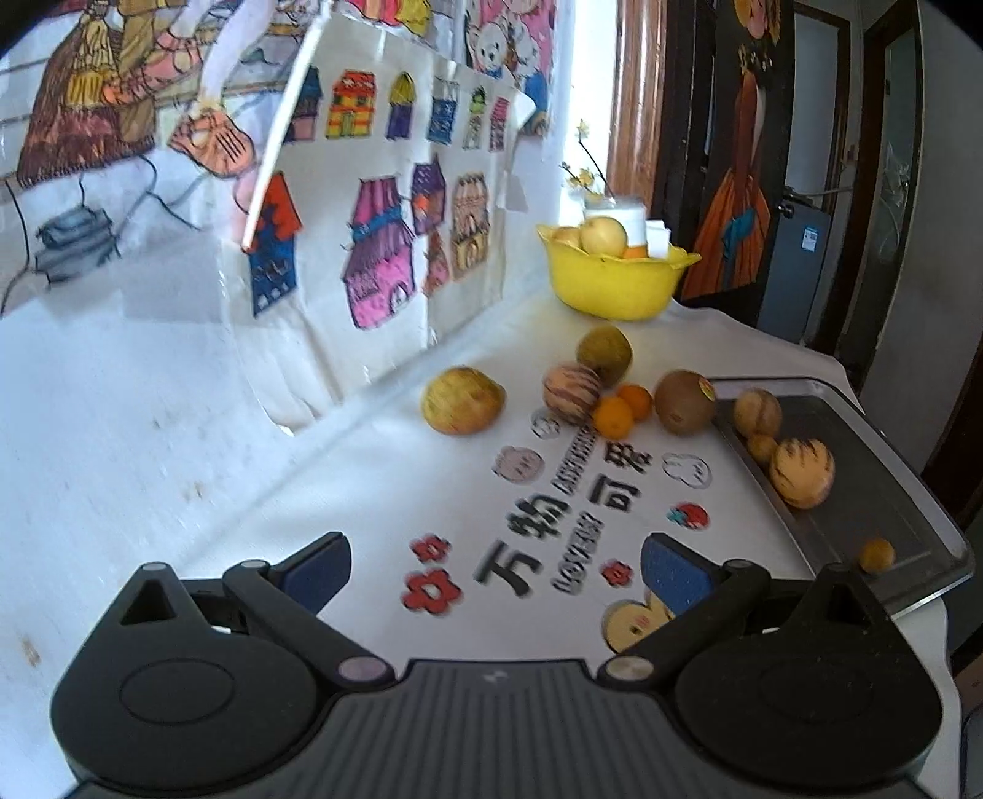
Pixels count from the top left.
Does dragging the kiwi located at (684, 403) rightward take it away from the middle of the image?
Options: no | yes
yes
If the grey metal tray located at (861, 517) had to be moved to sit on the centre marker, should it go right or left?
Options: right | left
left
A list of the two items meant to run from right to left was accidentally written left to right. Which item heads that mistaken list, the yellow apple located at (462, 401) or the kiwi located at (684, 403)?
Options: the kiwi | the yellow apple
the yellow apple
